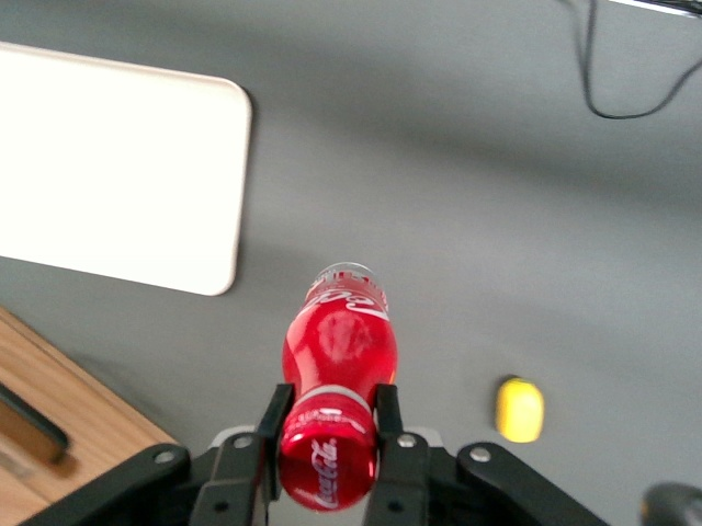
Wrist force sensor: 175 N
Input: What's the distance from my viewpoint to point column 535, row 91 in centimetres? Return JSON.
Output: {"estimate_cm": 46.4}
Input: Find the depth of point column 49, row 92. Give it in centimetres. Return JSON.
Output: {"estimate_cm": 50.5}
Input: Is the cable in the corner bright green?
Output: No, the cable is dark.
Input: How far from the camera would you say point column 194, row 45 is in centimetres? Return JSON.
Output: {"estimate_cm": 48.1}
Input: Am I right that point column 135, row 139 is closer to the camera than the bottle at pixel column 338, row 351, or not? Return JSON.
Output: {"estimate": false}
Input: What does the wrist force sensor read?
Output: 175 N
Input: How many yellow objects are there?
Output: There is one yellow object.
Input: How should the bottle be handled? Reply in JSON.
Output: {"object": "bottle", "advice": "Grip it firmly but gently around the body, and avoid squeezing or shaking it."}
